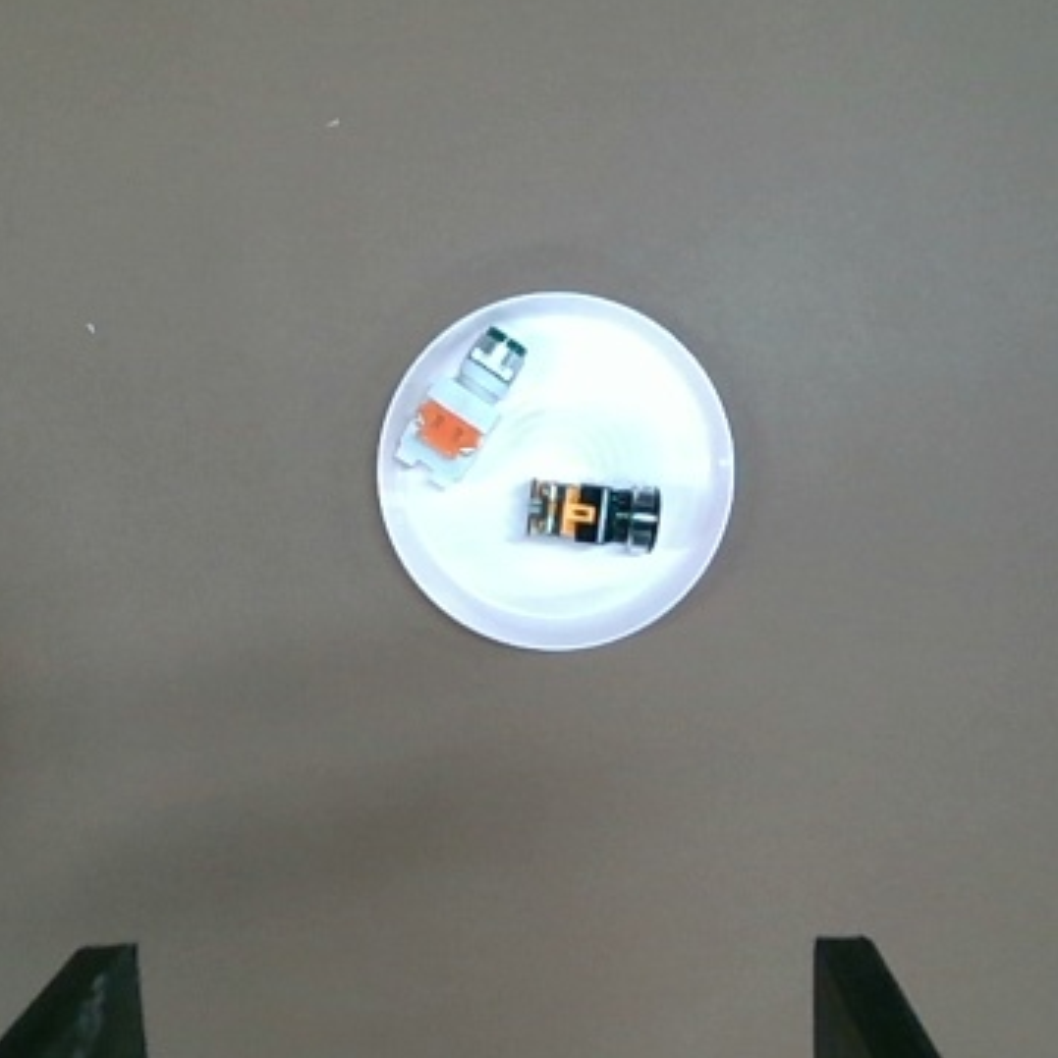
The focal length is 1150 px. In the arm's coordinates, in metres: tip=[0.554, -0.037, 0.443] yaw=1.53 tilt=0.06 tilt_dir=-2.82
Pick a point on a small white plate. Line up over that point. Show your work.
Small white plate: pixel (576, 608)
Where the gripper would land: (543, 610)
Offset right in the picture ≈ 0.017 m
Offset up in the picture ≈ 0.001 m
Picture right, in the arm's axes = (cos(yaw), sin(yaw)) = (cos(1.53), sin(1.53)) = (0.041, 0.999)
Picture up, in the arm's axes = (-sin(yaw), cos(yaw)) = (-0.999, 0.041)
Move = offset right × picture right + offset up × picture up = 0.017 × (0.041, 0.999) + 0.001 × (-0.999, 0.041) = (0.000, 0.017) m
Target = tip + move = (0.554, -0.037) + (0.000, 0.017) = (0.554, -0.020) m
Distance to move = √(0.000² + 0.017²) = 0.017 m
Lined up to begin with (within 0.02 m)? 0.017 < 0.02, so yes
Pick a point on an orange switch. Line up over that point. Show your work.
Orange switch: pixel (590, 514)
Where the gripper would land: (543, 610)
Offset right in the picture ≈ 0.025 m
Offset up in the picture ≈ 0.051 m
Picture right, in the arm's axes = (cos(yaw), sin(yaw)) = (cos(1.53), sin(1.53)) = (0.041, 0.999)
Picture up, in the arm's axes = (-sin(yaw), cos(yaw)) = (-0.999, 0.041)
Move = offset right × picture right + offset up × picture up = 0.025 × (0.041, 0.999) + 0.051 × (-0.999, 0.041) = (-0.050, 0.027) m
Target = tip + move = (0.554, -0.037) + (-0.050, 0.027) = (0.504, -0.010) m
Distance to move = √((-0.050)² + 0.027²) = 0.057 m
Lined up to begin with (within 0.02 m)? 0.057 ≥ 0.02, so no
